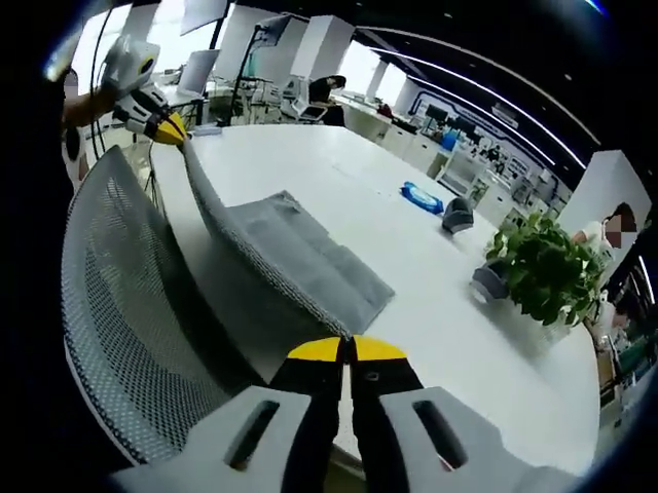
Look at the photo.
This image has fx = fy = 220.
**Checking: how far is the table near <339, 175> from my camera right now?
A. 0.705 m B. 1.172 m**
A

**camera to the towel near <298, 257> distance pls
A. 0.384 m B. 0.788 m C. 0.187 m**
A

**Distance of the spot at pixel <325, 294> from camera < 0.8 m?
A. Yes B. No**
A

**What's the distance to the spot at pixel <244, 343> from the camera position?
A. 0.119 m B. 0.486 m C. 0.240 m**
C

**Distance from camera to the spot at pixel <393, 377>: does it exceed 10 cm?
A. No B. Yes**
A

